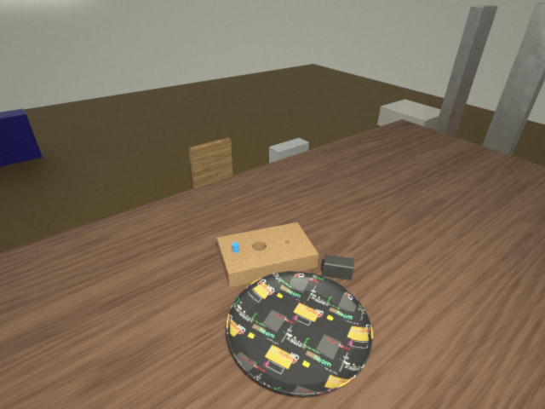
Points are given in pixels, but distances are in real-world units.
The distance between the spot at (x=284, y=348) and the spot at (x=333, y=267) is 16.0 centimeters.
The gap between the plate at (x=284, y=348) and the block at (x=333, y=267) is 2.0 centimeters.
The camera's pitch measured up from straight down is 57 degrees.
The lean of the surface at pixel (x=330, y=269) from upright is 1 degree.
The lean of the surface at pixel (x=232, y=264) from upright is 90 degrees.
